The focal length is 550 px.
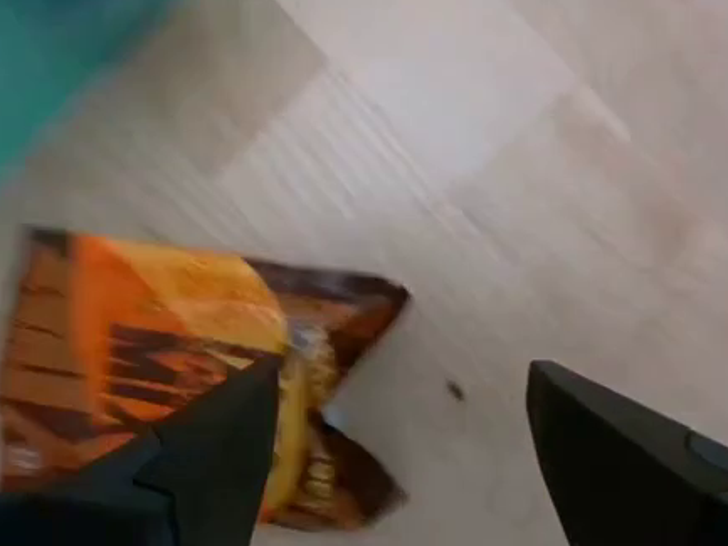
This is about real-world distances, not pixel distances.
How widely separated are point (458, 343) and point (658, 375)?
0.177 feet

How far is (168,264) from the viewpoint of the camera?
0.483 feet

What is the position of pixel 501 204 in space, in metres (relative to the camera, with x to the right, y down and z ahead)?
(0.037, -0.019, 0.150)

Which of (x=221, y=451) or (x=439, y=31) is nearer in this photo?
(x=221, y=451)

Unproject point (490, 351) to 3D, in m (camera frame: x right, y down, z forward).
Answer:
(0.035, 0.022, 0.151)

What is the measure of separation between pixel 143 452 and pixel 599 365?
123mm

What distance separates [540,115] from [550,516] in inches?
4.34

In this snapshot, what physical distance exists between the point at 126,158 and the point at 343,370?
3.52 inches

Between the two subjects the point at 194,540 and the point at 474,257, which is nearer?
the point at 194,540

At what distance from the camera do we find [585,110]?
0.15 meters

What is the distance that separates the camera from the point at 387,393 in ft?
0.50

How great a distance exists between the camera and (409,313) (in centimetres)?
15.2

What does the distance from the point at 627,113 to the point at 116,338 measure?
0.491 feet

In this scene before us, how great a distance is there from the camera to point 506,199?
0.491 feet

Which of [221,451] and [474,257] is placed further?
[474,257]

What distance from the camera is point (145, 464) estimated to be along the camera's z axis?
0.206 feet

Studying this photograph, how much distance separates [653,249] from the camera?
14.7 centimetres

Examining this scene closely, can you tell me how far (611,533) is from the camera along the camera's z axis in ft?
0.25

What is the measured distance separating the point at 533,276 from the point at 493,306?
0.01m

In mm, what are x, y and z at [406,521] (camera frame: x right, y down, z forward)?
(12, 71, 153)

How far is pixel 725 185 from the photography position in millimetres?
146
